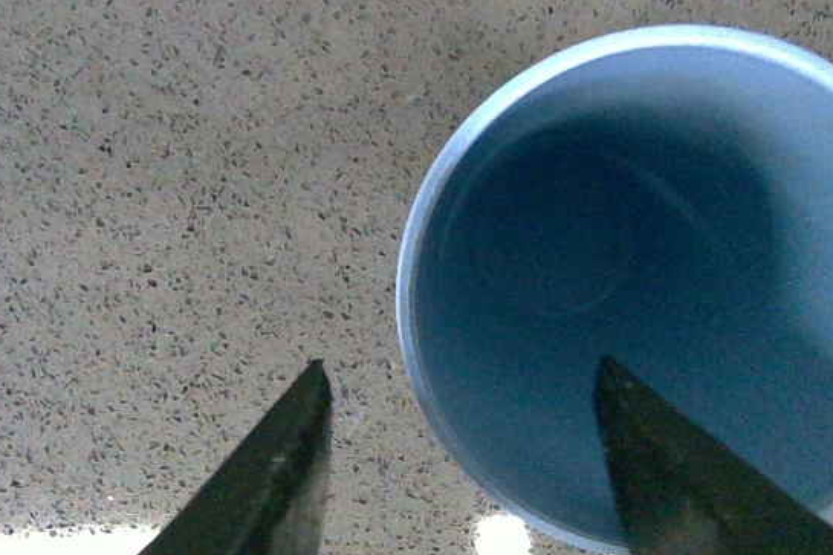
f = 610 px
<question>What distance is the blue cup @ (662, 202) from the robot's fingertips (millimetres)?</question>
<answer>99</answer>
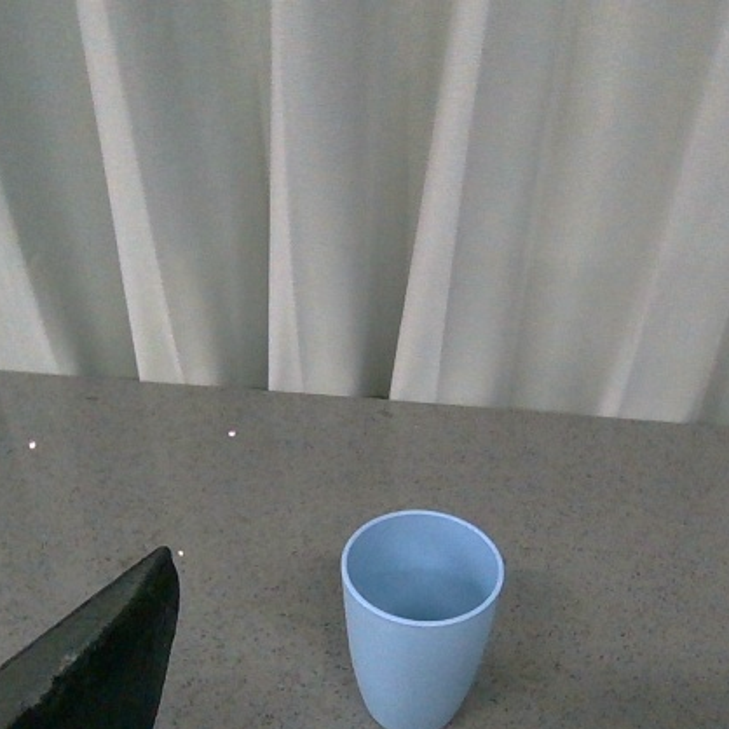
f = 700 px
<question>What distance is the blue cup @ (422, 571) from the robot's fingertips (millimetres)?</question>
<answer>288</answer>
